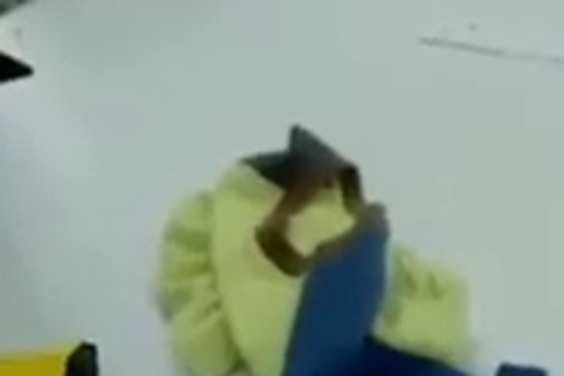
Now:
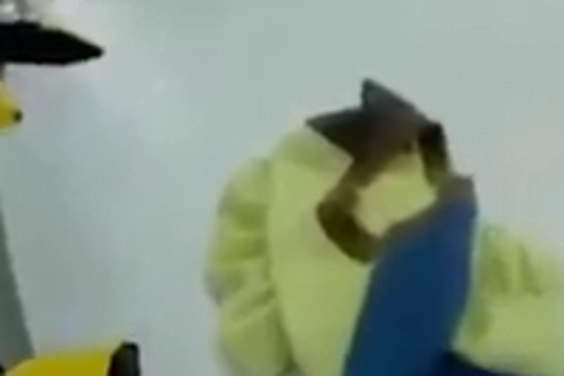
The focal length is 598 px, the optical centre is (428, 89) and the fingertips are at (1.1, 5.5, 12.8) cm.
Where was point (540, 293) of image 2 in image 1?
[441, 295]
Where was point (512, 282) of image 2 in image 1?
[419, 288]
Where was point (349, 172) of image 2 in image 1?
[281, 203]
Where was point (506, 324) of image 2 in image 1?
[414, 317]
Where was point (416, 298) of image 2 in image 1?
[341, 301]
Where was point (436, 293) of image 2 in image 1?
[357, 297]
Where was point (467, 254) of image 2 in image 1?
[382, 267]
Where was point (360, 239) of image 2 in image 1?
[292, 258]
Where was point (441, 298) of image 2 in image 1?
[362, 301]
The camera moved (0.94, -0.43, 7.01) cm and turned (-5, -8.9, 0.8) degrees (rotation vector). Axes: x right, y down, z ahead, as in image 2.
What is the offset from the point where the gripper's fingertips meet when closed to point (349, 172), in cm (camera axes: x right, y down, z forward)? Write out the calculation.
In image 1: (281, 203)
Lens distortion: too large to triangulate
Depth: about 36.6 cm
Right of the camera = (x - centre x) * depth / focal length = (349 - 428) * 36.6 / 598 = -4.8 cm
Down from the camera = (y - centre y) * depth / focal length = (172 - 89) * 36.6 / 598 = 5.1 cm
From the fingertips = (right, down, depth) - fingertips = (-4.8, 5.1, 36.6) - (1.1, 5.5, 12.8) = (-5.9, -0.4, 23.8) cm
Would the fingertips close on that exact spot? no
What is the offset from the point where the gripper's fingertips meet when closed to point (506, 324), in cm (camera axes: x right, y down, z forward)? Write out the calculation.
In image 1: (414, 317)
Lens distortion: large, but it mostly cancels out here
Corrected for the turn = (414, 317) rotated by (5, 8.9, -0.8) degrees = (509, 260)
Parallax in y = 260 - 324 = -64 px
Pixels from centre = 260 - 89 = 171 px
Depth = (focal length * move down - pixels from centre * move ahead) / parallax = (598 * (-0.43) - 171 * 7.01) / (-64) = (-257.14 - 1198.71) / (-64) = -1455.85 / (-64) = 22.7 cm
Right of the camera: about 3.2 cm
Down from the camera: about 9.5 cm
From the fingertips = (right, down, depth) - fingertips = (3.2, 9.5, 22.7) - (1.1, 5.5, 12.8) = (2.1, 4.0, 9.9) cm
Would the fingertips close on that exact spot? no
